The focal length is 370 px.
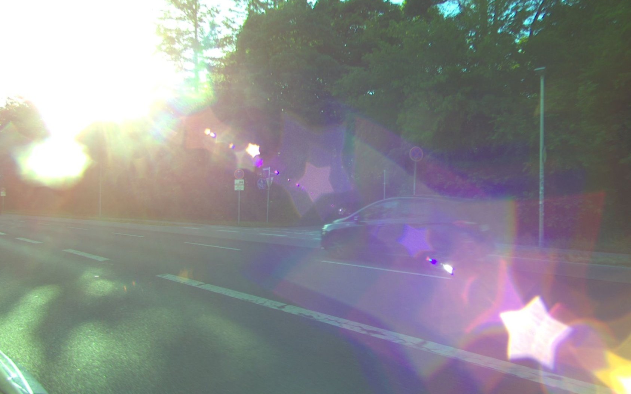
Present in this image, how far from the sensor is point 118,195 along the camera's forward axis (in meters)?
38.0

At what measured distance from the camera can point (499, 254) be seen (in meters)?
6.47

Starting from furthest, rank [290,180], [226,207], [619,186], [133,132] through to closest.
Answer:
[133,132], [290,180], [226,207], [619,186]

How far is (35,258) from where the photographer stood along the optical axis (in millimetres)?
9839

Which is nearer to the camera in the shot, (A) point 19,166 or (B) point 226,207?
(B) point 226,207

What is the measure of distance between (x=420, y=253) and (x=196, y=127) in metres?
25.7

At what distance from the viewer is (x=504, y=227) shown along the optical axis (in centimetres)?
633

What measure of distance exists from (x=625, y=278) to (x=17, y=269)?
12079 mm

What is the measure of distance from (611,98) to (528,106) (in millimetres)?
2620

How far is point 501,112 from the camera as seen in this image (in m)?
16.0

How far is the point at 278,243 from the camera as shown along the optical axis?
494 inches

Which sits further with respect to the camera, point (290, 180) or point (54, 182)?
point (54, 182)

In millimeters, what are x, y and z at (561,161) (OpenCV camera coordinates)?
(8238, -1169, 12450)

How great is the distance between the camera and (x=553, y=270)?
7.40 m

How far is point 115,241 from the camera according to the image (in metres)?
13.6

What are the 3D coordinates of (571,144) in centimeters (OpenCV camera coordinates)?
(938, -187, 1360)

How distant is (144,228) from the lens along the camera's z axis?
19795 millimetres

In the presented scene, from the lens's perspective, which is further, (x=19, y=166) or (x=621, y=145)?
(x=19, y=166)

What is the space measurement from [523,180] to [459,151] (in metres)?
4.01

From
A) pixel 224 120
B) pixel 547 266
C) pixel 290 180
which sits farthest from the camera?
pixel 290 180

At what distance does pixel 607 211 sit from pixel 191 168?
28881 mm

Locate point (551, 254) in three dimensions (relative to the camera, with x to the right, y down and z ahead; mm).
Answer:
(3851, 915, 6078)

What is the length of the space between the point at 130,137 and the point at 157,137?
415 cm
